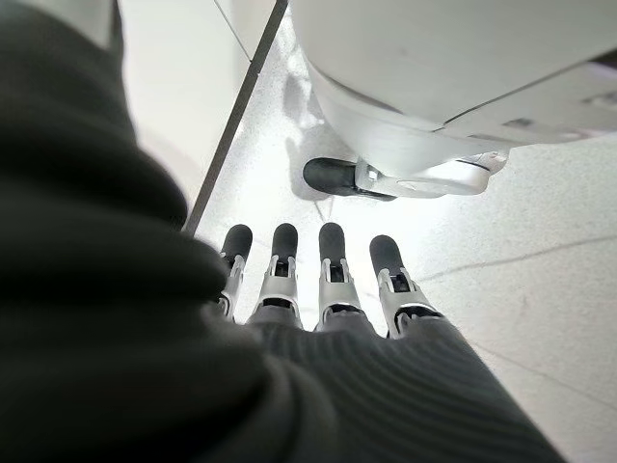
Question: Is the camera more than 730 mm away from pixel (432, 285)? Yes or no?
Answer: No

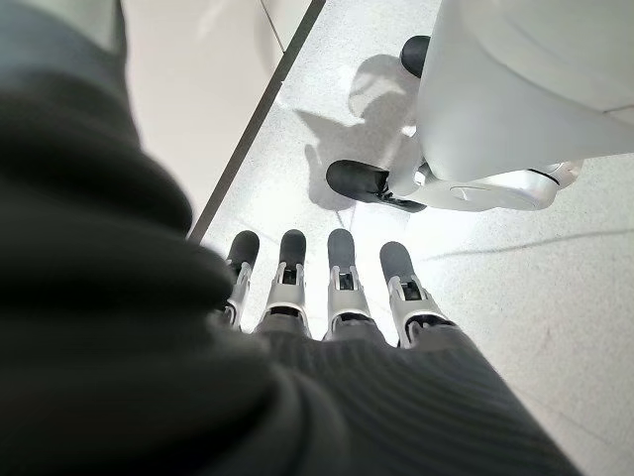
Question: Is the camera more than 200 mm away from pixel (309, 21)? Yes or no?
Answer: Yes

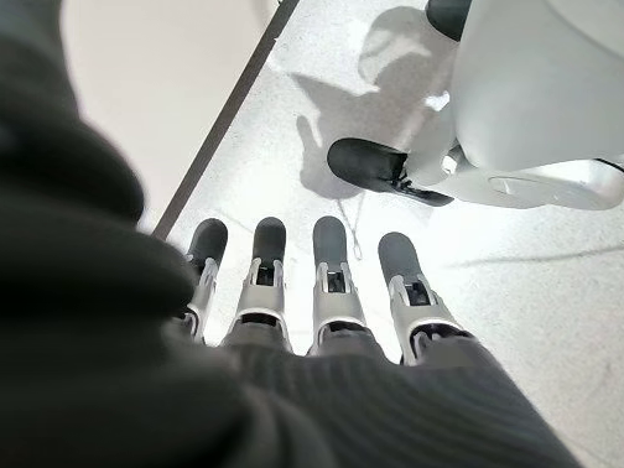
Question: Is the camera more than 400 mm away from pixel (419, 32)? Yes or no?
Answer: Yes

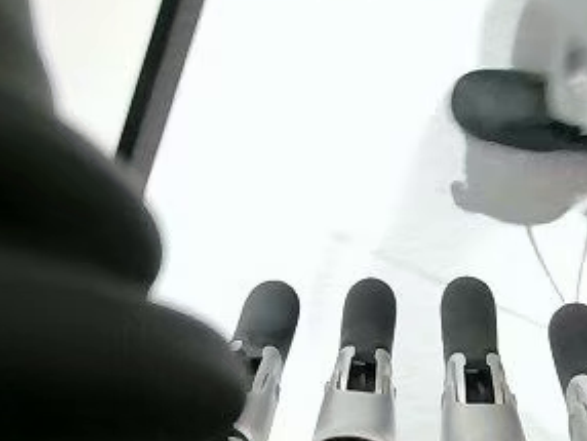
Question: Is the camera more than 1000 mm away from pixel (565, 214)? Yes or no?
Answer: No

